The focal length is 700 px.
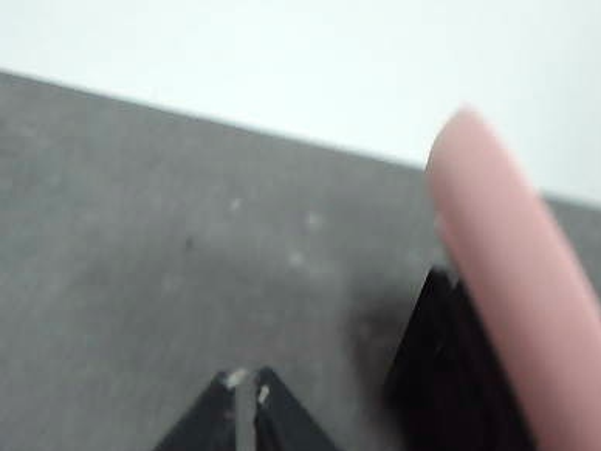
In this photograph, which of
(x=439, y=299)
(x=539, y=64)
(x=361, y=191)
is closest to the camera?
(x=439, y=299)

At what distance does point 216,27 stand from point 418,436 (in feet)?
1.496

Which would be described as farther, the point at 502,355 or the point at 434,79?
the point at 434,79

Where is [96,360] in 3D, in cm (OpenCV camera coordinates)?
(-10.1, 6.7, 34.3)

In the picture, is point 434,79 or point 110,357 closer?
point 110,357

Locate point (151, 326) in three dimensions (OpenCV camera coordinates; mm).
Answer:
(-82, 55, 381)

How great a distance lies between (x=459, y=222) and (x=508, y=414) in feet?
0.231

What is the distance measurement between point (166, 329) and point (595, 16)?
516mm

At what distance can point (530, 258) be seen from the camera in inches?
8.94

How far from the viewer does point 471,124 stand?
263 mm

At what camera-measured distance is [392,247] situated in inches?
21.97

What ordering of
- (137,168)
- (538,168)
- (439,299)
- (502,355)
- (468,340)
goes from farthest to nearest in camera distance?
(538,168)
(137,168)
(439,299)
(468,340)
(502,355)

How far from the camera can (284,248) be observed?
1.661 ft

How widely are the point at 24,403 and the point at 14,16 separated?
1.541ft

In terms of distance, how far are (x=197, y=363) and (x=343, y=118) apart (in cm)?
40.1

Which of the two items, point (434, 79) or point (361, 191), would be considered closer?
point (361, 191)

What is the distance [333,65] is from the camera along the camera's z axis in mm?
685

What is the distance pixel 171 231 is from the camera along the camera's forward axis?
48.2 cm

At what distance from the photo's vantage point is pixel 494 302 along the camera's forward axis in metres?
0.237

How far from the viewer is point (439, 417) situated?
1.038 feet

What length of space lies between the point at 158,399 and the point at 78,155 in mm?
285

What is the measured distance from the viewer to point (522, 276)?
0.227 meters

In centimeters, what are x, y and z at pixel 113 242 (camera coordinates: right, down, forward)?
(-12.1, 1.1, 44.9)
